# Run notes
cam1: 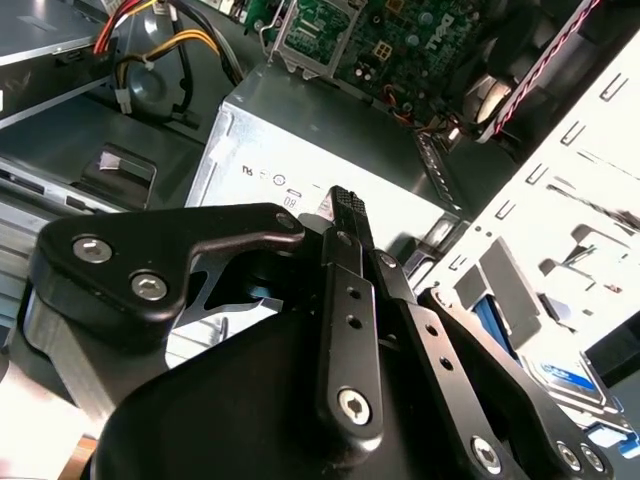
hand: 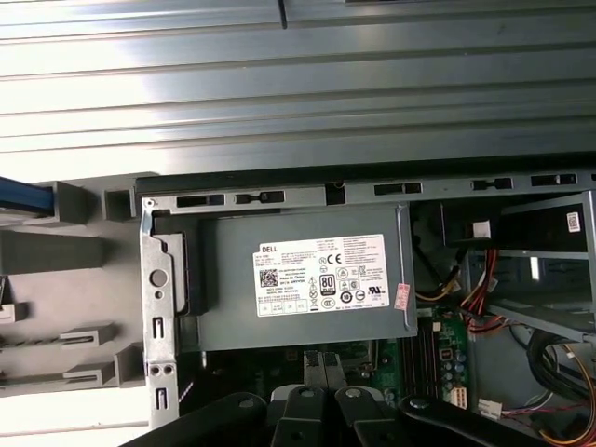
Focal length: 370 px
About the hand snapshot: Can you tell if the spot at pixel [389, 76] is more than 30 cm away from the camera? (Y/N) Y
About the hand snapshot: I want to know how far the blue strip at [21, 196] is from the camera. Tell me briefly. Looks like 29.6 cm.
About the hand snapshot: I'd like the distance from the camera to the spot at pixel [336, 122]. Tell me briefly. 38.2 cm or so.
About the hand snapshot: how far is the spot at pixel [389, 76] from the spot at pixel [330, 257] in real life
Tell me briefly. 25.6 cm or so.
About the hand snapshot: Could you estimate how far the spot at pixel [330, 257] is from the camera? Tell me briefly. Looks like 21.7 cm.
